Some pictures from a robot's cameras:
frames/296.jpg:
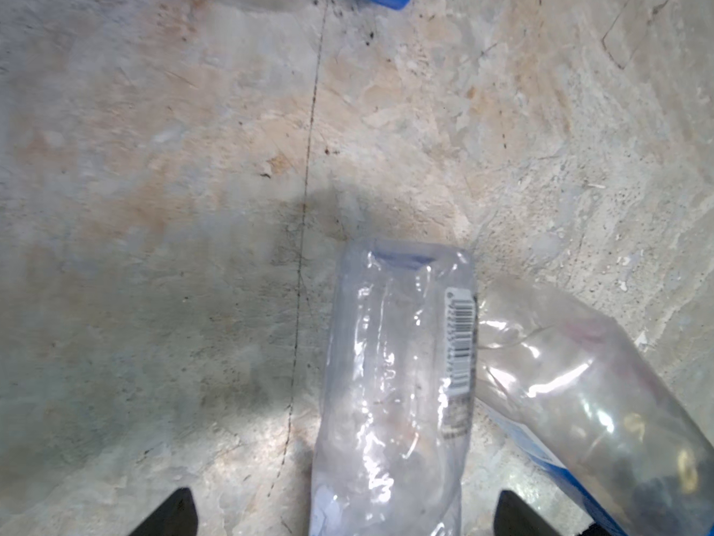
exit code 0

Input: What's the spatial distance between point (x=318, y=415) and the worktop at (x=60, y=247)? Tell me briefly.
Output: Somewhere around 11.4 centimetres.
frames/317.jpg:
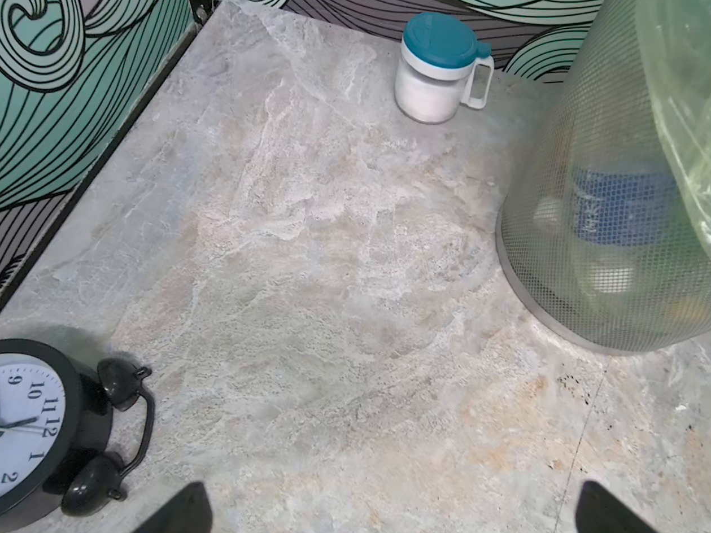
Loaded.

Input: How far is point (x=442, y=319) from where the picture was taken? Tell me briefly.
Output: Somewhere near 34.4 centimetres.
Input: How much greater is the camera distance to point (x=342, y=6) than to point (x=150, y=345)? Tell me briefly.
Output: About 24.1 centimetres.
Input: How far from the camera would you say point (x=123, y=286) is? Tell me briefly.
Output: 33.9 centimetres.
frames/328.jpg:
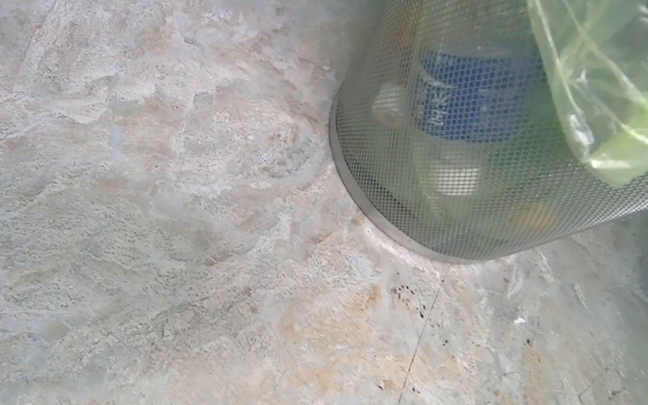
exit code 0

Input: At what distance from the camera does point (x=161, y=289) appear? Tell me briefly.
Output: About 26.6 centimetres from the camera.
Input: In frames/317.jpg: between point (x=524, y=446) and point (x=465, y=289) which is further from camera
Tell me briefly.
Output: It's point (x=465, y=289).
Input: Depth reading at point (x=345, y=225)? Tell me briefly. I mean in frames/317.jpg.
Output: About 38.6 centimetres from the camera.
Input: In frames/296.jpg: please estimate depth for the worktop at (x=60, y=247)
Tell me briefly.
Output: Somewhere near 12.5 centimetres.
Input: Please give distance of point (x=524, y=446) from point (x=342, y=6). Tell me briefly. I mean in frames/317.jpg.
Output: The distance is about 57.1 centimetres.
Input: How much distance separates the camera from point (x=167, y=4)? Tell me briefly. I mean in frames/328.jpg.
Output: Roughly 36.9 centimetres from the viewpoint.
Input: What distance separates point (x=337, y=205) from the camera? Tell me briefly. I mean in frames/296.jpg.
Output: Estimated at 15.4 centimetres.
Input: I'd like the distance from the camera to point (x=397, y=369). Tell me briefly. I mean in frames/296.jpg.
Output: Somewhere near 11.1 centimetres.
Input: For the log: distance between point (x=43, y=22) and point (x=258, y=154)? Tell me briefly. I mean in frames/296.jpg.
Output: Straight line: 7.8 centimetres.
